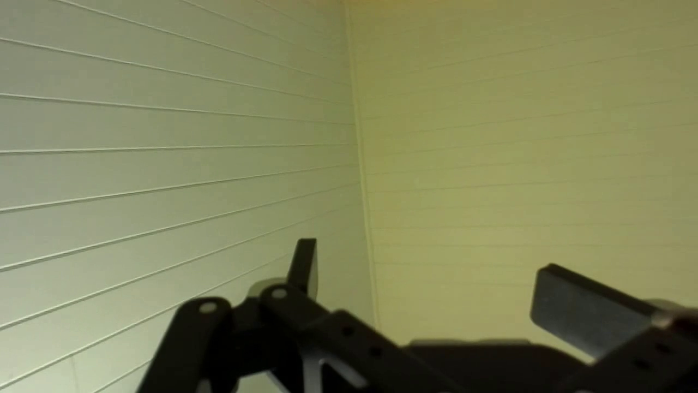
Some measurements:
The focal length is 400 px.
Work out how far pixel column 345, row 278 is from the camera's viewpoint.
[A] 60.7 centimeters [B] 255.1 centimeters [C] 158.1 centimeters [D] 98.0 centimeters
C
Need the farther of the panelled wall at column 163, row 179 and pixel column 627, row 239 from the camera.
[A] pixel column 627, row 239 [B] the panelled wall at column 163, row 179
A
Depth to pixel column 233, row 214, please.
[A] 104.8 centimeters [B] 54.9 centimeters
A
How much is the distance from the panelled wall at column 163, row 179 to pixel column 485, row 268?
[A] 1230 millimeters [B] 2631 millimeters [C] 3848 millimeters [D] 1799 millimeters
A
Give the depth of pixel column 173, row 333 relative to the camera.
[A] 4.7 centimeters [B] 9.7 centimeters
B
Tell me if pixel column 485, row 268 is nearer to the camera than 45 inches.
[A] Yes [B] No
B
